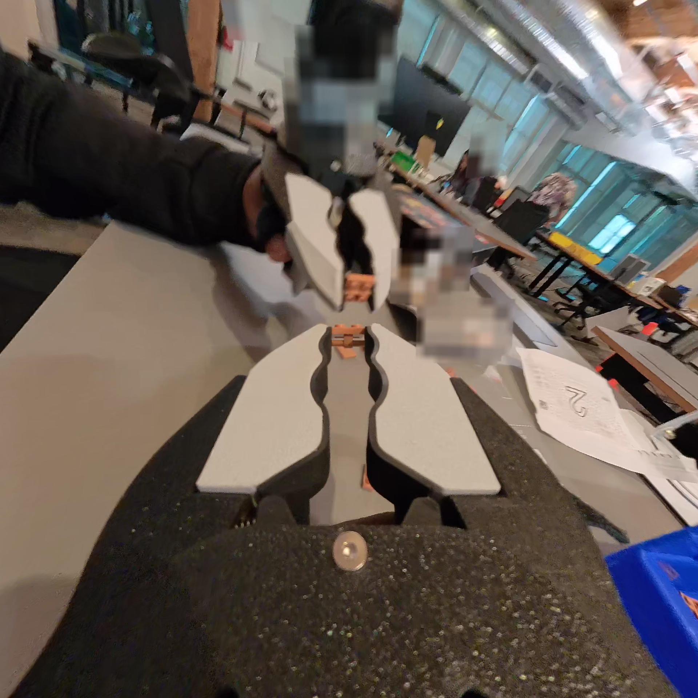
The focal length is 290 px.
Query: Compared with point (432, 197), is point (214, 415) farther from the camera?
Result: No
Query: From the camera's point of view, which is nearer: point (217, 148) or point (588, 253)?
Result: Point (217, 148)
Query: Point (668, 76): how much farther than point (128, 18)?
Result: About 2.31 meters
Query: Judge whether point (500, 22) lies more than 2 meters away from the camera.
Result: Yes
